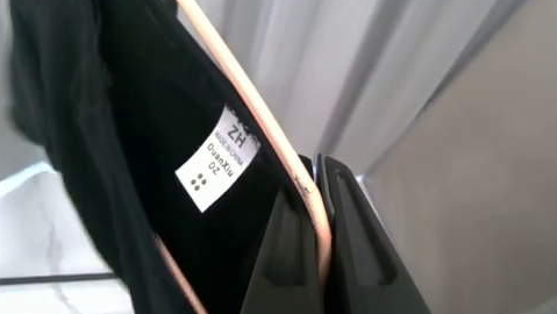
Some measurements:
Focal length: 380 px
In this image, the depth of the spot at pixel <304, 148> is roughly 132 cm.
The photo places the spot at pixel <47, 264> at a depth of 107 cm.
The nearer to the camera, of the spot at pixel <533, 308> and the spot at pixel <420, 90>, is the spot at pixel <533, 308>.
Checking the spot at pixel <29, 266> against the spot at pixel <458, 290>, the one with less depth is the spot at pixel <29, 266>.
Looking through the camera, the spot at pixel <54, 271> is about 106 cm away.
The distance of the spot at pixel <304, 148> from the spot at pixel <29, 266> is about 92 cm.
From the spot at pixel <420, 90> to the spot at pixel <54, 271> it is 131 cm.
